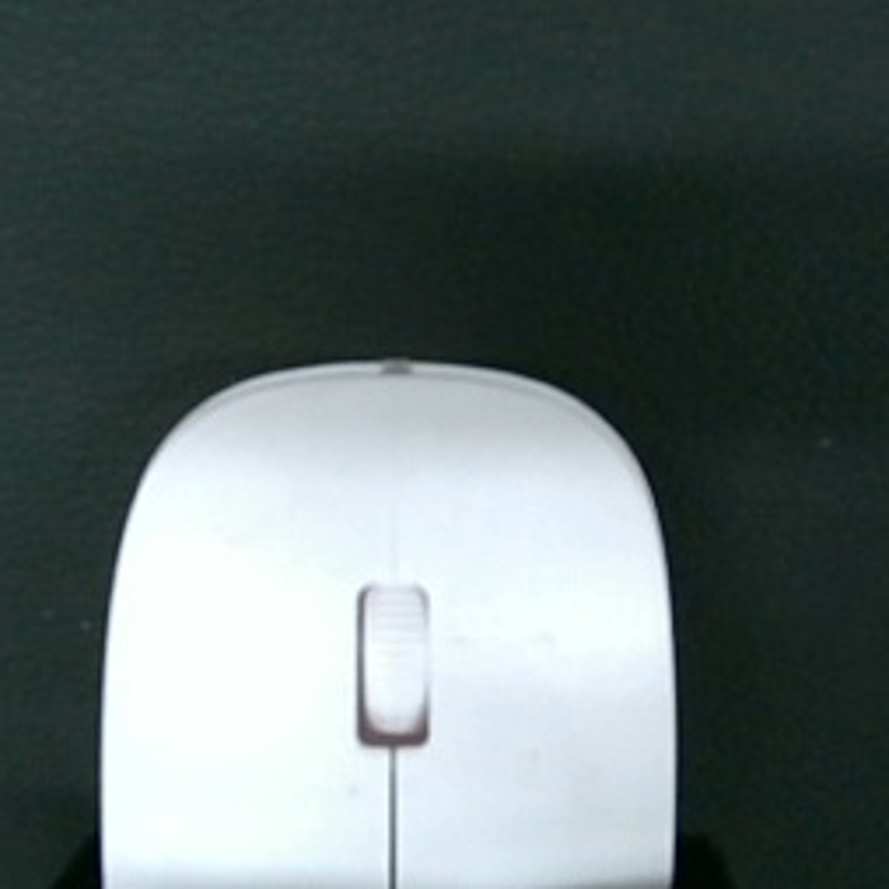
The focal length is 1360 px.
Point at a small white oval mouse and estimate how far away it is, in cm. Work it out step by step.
Position in the image: (390, 701)
Endpoints: (103, 812), (673, 812)
Size in pixels = 673 - 103 = 570 px
True size ~ 5.6 cm
Depth = focal length * true size / size in pixels = 1360 * 5.6 / 570 = 13.4 cm
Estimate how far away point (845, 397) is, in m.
0.16
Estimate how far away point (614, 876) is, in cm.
13.3
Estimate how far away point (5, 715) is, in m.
0.17
